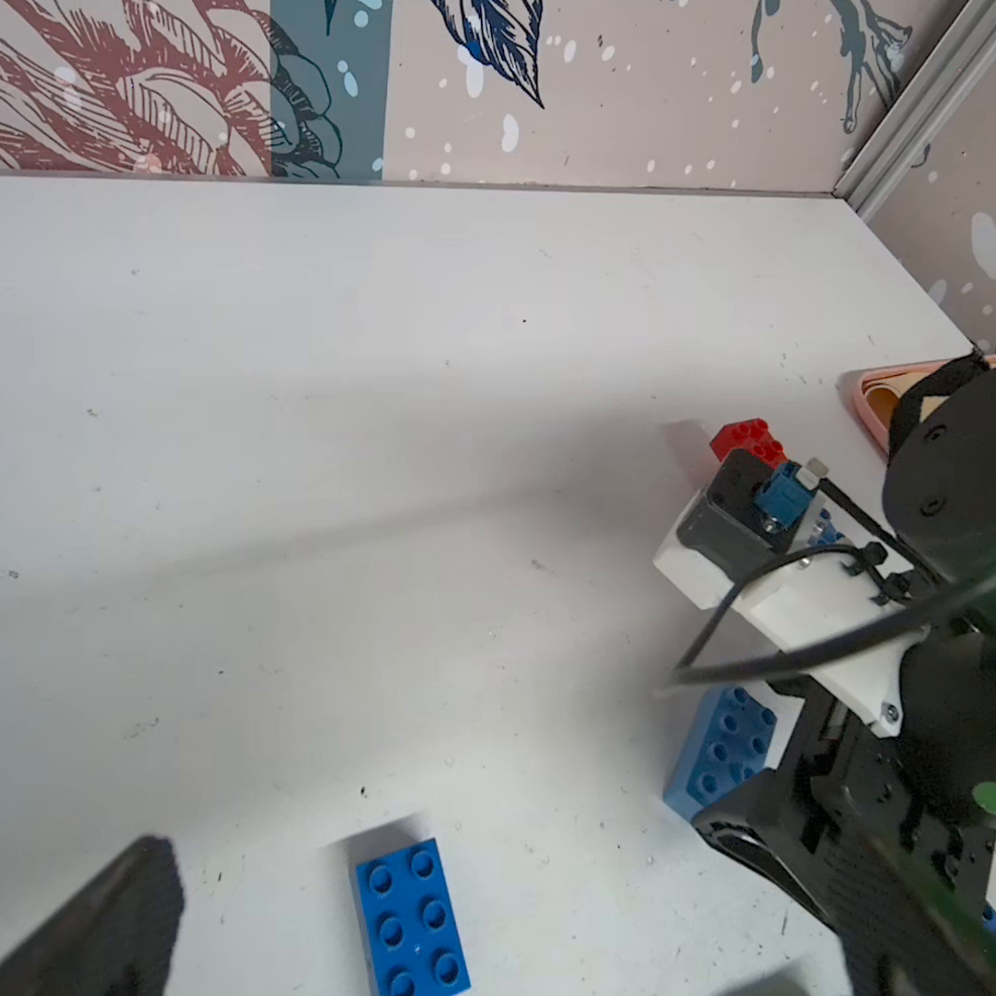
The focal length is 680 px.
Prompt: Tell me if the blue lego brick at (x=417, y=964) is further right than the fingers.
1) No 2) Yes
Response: 1) No

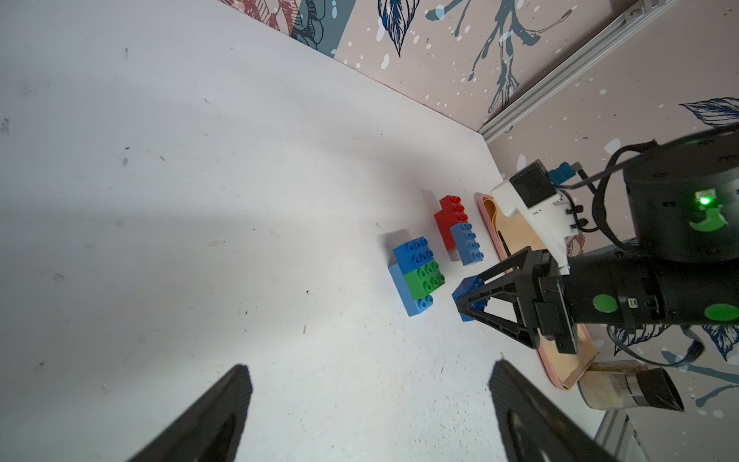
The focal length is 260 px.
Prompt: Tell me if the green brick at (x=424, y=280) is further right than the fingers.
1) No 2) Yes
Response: 2) Yes

